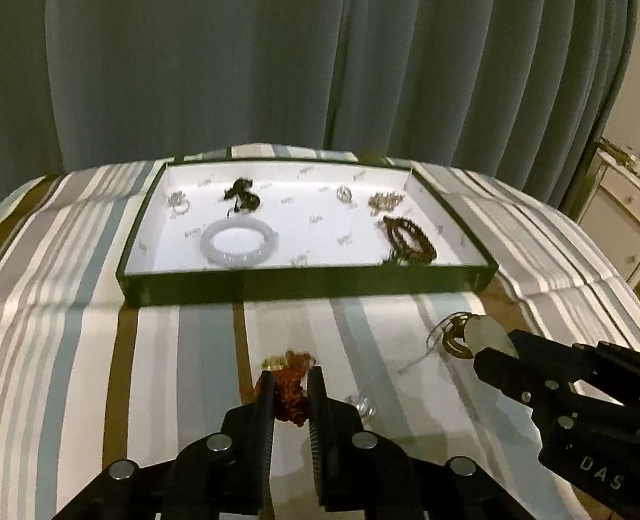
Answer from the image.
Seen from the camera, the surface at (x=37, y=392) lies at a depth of 14.2 cm.
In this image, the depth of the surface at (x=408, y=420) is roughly 18.2 cm.
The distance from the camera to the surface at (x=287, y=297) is 24.3 cm.
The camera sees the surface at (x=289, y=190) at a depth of 38.8 cm.
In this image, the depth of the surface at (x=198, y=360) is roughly 19.3 cm.
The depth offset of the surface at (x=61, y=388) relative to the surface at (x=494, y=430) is -3.0 cm.
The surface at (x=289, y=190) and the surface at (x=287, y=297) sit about 18.5 cm from each other.
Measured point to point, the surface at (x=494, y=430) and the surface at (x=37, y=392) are 32.9 cm apart.
